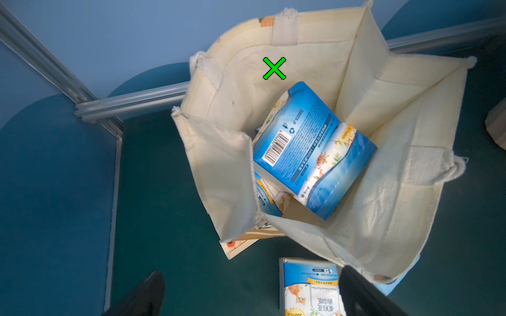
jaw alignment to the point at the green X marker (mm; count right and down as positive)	(+35, -90)
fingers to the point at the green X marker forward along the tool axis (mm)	230
